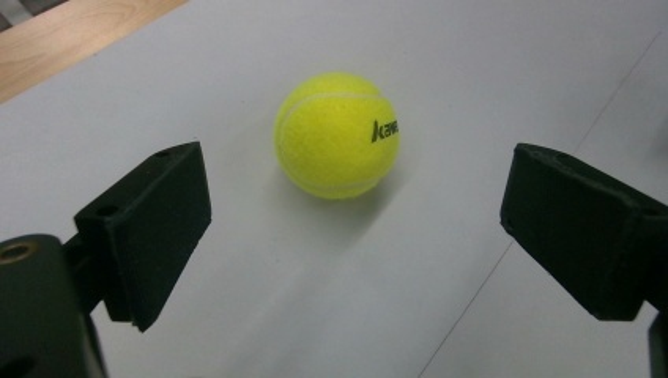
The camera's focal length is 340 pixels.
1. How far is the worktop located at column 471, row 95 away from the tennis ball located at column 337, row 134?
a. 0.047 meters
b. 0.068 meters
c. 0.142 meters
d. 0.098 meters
c. 0.142 meters
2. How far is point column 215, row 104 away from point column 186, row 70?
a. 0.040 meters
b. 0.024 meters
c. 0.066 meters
a. 0.040 meters
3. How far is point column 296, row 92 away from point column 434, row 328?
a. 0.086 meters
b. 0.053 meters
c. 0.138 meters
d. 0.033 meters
c. 0.138 meters
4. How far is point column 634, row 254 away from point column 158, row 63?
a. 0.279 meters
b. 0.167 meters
a. 0.279 meters
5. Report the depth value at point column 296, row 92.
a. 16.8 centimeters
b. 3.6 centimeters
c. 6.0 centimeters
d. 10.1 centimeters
a. 16.8 centimeters
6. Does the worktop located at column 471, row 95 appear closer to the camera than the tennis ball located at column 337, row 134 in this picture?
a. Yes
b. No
b. No
